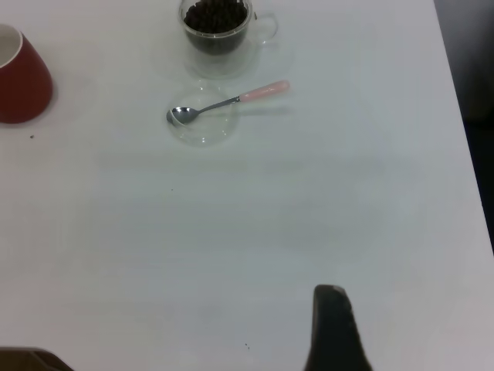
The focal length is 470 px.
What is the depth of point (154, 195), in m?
0.512
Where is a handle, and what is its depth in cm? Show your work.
Pixel: (280, 86)
Edge pixels: (239, 98), (289, 84)
Apparent size = √((289 - 239)² + (98 - 84)²) = 52 px
Physical size ≈ 6.5 cm
Distance from the camera = focal length · physical size / apparent size = 470 · 6.5 / 52 = 58.8 cm
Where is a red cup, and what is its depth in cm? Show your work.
Pixel: (26, 85)
Edge pixels: (26, 39), (26, 120)
Apparent size = 120 - 39 = 81 px
Physical size ≈ 9.6 cm
Distance from the camera = focal length · physical size / apparent size = 470 · 9.6 / 81 = 55.7 cm
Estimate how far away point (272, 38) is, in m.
0.614
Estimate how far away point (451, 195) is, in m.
0.506
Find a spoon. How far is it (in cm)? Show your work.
Pixel: (184, 115)
Edge pixels: (166, 119), (288, 88)
Apparent size = √((288 - 166)² + (119 - 88)²) = 126 px
Physical size ≈ 15.1 cm
Distance from the camera = focal length · physical size / apparent size = 470 · 15.1 / 126 = 56.3 cm
